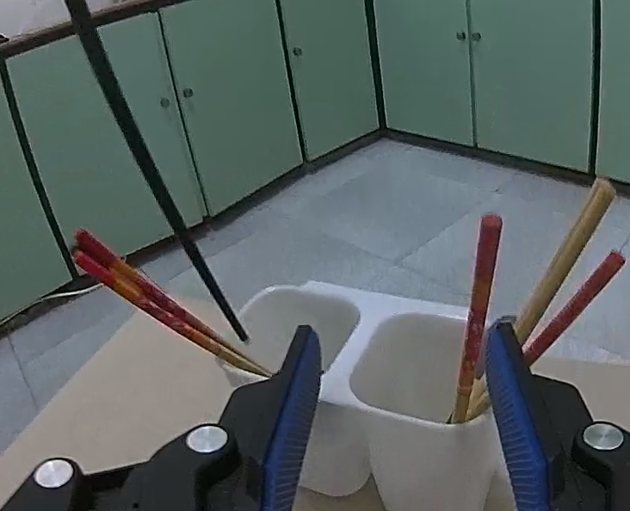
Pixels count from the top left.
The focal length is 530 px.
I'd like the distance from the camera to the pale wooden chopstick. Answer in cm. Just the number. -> 18.5
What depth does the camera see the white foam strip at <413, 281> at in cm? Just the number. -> not in the image
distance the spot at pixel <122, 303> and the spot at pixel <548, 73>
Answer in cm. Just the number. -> 148.5
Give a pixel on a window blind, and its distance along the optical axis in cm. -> can't see any window blind
